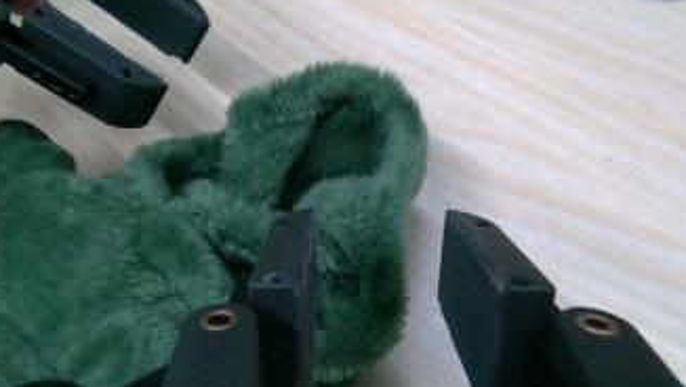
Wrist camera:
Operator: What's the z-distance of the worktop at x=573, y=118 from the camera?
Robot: 0.202 m
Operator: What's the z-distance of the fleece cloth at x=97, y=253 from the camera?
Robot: 0.130 m
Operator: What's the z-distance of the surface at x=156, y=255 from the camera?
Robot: 0.129 m
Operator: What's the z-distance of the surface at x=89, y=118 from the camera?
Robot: 0.231 m
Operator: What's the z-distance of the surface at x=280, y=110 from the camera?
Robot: 0.153 m
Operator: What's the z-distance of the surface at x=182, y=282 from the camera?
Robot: 0.114 m
